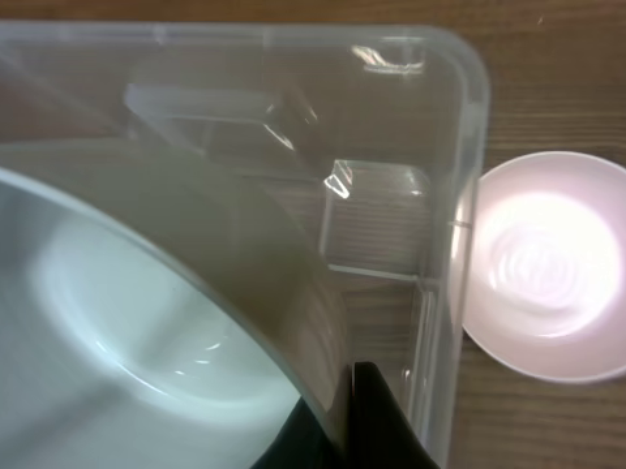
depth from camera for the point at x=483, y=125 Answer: The point at x=483, y=125 sits about 14 cm away.
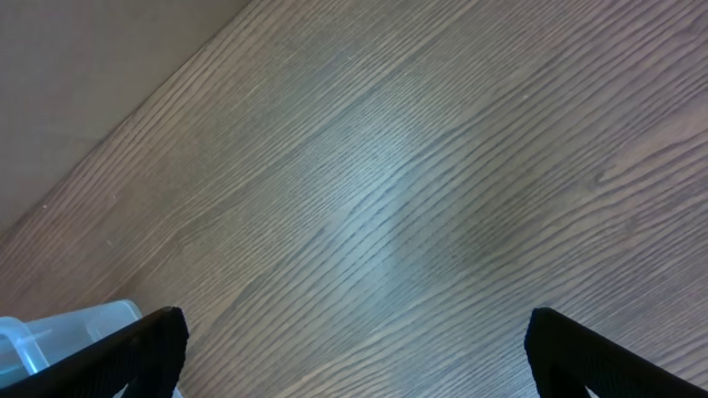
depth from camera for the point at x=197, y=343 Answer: The point at x=197, y=343 sits about 42 cm away.
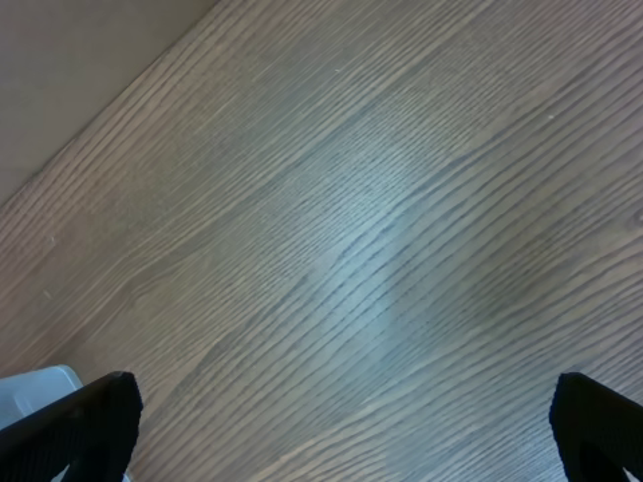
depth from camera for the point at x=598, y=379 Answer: The point at x=598, y=379 sits about 33 cm away.
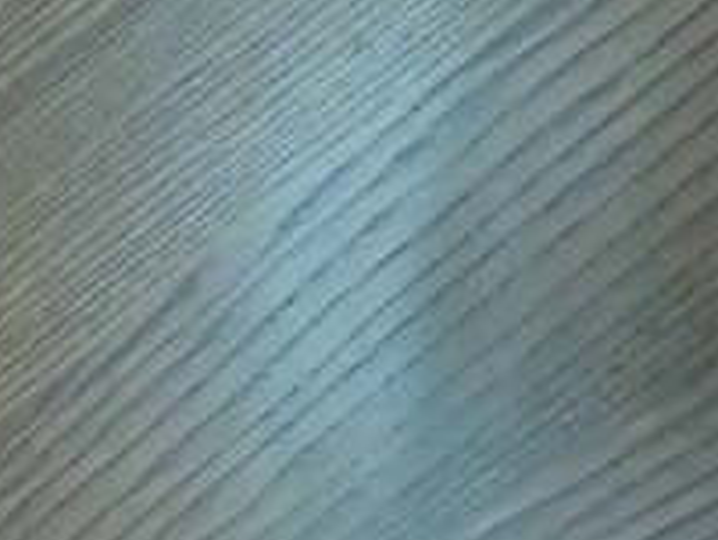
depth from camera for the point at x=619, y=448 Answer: The point at x=619, y=448 sits about 37 cm away.
